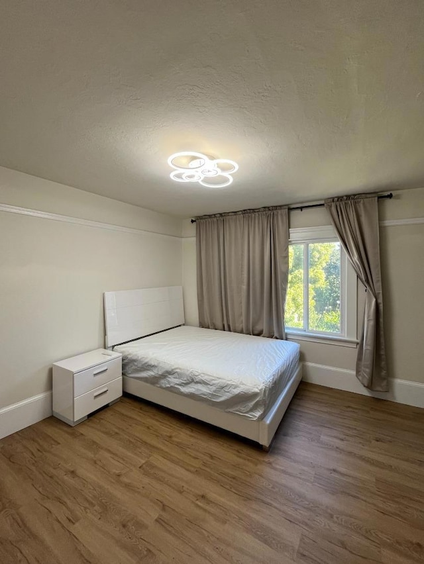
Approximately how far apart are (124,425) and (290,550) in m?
1.67

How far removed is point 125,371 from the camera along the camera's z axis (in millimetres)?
2854

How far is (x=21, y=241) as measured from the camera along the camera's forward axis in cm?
230

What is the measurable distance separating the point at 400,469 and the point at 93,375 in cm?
280

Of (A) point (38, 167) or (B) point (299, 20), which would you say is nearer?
(B) point (299, 20)

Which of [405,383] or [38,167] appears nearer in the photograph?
[38,167]

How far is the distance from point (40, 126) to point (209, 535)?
2742 millimetres

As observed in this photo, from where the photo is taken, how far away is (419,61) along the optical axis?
108 centimetres

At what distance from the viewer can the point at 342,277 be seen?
311 cm

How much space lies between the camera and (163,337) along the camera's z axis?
344 centimetres

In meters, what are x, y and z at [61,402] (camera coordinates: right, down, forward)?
(-1.50, 1.21, 2.37)

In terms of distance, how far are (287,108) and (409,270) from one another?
97.2 inches

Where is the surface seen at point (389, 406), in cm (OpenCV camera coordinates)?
(204, 143, 272)

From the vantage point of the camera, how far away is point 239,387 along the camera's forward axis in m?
2.06

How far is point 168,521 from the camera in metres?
1.43

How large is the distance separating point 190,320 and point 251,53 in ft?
12.4

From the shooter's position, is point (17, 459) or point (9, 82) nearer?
point (9, 82)

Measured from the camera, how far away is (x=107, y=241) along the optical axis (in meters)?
3.09

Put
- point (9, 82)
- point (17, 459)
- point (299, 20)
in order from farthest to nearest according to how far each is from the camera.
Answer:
point (17, 459), point (9, 82), point (299, 20)

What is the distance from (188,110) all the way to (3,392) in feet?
9.25

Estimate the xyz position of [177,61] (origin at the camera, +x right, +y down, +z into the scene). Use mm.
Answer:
(-162, -1024, 1102)

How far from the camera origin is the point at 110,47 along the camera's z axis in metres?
1.04

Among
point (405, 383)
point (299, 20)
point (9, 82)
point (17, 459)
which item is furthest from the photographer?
point (405, 383)
